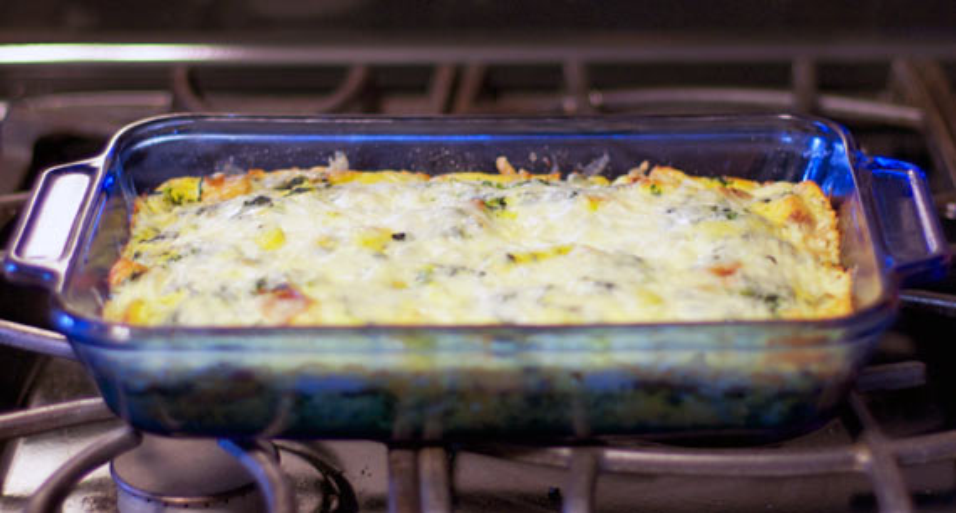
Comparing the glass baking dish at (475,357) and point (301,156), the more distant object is point (301,156).
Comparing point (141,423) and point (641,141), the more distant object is point (641,141).
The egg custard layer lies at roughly 26 inches from the camera.
